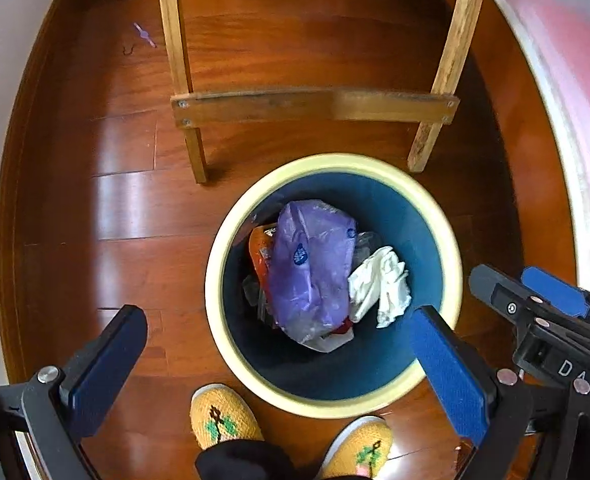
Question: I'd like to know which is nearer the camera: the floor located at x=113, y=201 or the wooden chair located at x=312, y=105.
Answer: wooden chair

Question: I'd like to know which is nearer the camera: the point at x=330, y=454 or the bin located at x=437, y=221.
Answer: bin located at x=437, y=221

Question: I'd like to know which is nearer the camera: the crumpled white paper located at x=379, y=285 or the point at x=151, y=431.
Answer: crumpled white paper located at x=379, y=285

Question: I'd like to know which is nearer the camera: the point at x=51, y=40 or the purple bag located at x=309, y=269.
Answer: purple bag located at x=309, y=269

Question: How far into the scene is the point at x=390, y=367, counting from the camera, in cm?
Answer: 29.3

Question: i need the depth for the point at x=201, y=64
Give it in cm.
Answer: 50.4

